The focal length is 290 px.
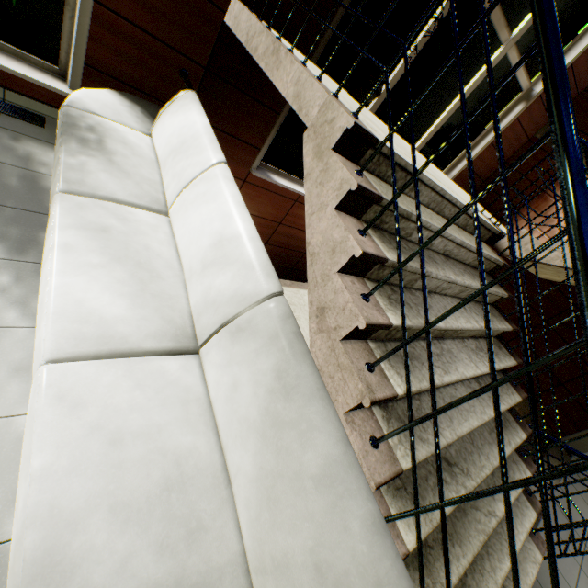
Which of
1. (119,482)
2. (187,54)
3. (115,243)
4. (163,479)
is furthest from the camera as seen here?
(187,54)

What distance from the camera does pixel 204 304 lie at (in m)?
1.48

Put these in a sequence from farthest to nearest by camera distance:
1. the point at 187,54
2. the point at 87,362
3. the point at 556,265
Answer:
the point at 556,265 > the point at 187,54 > the point at 87,362

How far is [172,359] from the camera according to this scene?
1.36 metres

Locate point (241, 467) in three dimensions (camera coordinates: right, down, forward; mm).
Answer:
(-198, 649, 1102)

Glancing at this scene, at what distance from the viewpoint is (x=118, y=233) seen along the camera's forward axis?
1620 mm

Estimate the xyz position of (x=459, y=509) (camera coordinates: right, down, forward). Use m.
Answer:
(1.08, 1.41, 1.92)

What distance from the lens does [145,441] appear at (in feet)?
3.52

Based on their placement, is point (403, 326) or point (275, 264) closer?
point (403, 326)

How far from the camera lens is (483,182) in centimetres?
644

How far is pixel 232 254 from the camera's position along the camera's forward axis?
1484 millimetres

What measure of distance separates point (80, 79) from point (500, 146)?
3.57 meters

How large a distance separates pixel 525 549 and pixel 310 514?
9.79 feet

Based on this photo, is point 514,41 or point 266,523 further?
point 514,41

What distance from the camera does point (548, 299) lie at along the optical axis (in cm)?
545

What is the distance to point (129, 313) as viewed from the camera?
1.36 metres

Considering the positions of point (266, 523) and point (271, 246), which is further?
point (271, 246)

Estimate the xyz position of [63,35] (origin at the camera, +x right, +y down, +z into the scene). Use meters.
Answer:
(-2.06, -2.32, 2.64)

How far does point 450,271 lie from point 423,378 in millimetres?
936

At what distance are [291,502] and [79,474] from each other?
2.23 feet

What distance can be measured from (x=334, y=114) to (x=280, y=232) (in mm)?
3850

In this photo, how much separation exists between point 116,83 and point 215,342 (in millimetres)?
3105

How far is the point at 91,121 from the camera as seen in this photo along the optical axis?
7.14 feet
